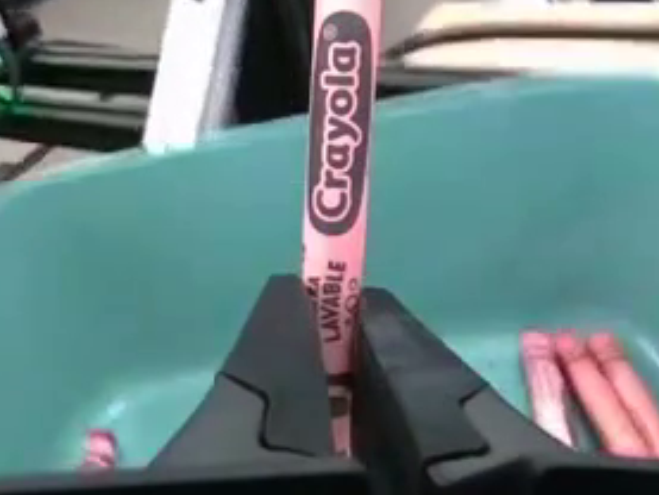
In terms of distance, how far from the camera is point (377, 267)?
0.729 ft

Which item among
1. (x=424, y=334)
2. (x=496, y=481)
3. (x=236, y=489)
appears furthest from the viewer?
(x=424, y=334)

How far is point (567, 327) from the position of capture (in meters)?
0.227

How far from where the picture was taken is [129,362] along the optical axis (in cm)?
23.5

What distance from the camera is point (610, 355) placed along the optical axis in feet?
0.706

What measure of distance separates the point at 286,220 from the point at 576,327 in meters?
0.088

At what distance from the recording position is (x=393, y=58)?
0.366 meters

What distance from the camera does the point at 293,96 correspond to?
0.984 ft

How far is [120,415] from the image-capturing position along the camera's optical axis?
23.3 cm

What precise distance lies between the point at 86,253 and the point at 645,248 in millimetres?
152

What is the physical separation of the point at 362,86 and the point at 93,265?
14.4 cm

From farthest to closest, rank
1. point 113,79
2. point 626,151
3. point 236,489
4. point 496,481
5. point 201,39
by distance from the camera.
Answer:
point 113,79
point 201,39
point 626,151
point 496,481
point 236,489

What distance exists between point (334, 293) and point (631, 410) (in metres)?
0.133

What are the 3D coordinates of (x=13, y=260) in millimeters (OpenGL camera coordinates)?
(-88, -4, -205)

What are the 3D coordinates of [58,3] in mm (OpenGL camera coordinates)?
(-946, 849, -2538)

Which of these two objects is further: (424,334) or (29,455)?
(29,455)

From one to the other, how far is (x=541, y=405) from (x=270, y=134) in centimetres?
10.1

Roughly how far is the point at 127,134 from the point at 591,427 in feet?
0.793

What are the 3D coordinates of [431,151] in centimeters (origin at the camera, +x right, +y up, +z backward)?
(2.6, 2.6, -20.4)

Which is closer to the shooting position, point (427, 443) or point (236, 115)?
point (427, 443)

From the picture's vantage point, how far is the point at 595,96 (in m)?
0.194

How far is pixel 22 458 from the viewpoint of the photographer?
20.7cm

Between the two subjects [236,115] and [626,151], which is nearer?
[626,151]
